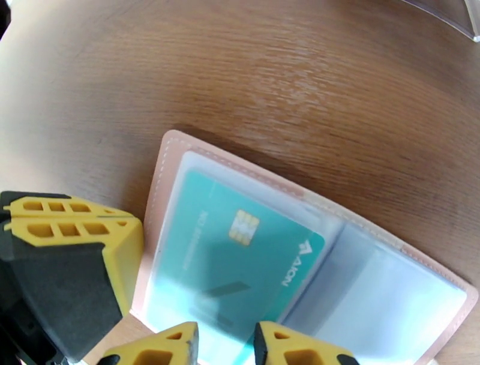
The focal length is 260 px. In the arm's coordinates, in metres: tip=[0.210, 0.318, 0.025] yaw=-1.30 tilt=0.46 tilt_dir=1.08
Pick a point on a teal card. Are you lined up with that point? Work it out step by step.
Teal card: at (240, 257)
Going straight down, the gripper lands at: (249, 311)
Error right in the image ≈ -0.004 m
Error up in the image ≈ 0.025 m
Image right, in the arm's axes = (cos(yaw), sin(yaw)) = (cos(-1.30), sin(-1.30)) = (0.267, -0.964)
Image up, in the arm's axes = (-sin(yaw), cos(yaw)) = (0.964, 0.267)
Move = error right × image right + error up × image up = -0.004 × (0.267, -0.964) + 0.025 × (0.964, 0.267) = (0.023, 0.011) m
Goal = tip + move = (0.210, 0.318) + (0.023, 0.011) = (0.233, 0.329) m
Length of the move = √(0.023² + 0.011²) = 0.025 m
Lined up (within 0.02 m)? 0.025 ≥ 0.02, so no
